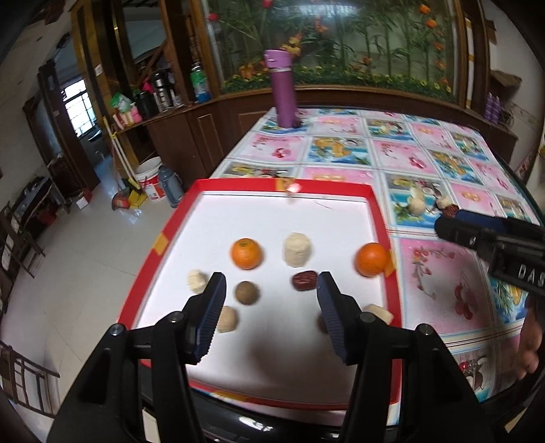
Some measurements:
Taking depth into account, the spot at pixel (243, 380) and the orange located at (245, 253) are 121 mm apart.
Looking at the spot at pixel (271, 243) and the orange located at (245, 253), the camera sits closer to the orange located at (245, 253).
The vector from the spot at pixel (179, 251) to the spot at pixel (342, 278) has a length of 195 mm.
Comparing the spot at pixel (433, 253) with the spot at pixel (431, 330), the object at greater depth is the spot at pixel (433, 253).
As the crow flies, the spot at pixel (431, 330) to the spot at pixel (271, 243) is 195 mm.
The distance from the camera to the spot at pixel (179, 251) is 246 mm.
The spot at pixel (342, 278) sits 198 mm from the camera.
